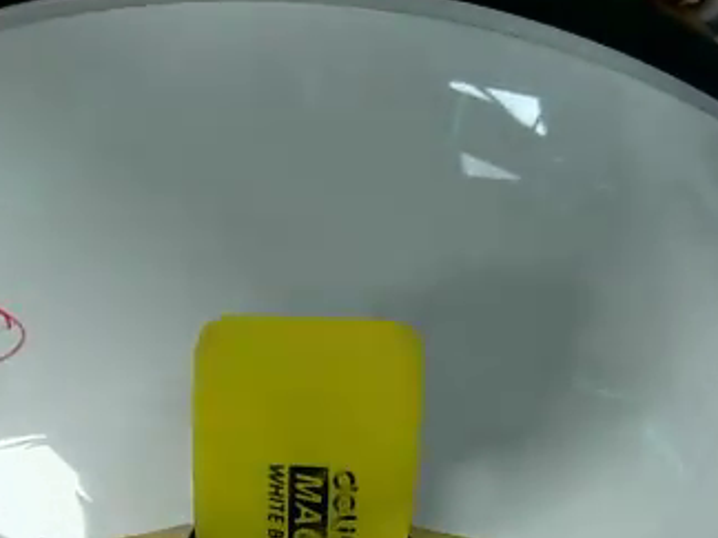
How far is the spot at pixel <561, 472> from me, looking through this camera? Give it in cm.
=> 16.3
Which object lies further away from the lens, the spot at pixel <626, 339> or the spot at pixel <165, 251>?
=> spot at pixel <626, 339>
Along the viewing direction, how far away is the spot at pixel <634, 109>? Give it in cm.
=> 20.7
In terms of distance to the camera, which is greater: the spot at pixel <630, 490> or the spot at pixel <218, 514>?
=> spot at pixel <630, 490>
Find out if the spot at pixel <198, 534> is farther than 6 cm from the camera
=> yes
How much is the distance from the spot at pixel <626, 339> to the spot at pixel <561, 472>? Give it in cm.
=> 6.4
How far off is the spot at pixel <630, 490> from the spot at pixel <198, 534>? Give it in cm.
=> 18.8
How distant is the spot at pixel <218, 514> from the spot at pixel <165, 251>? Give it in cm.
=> 9.5
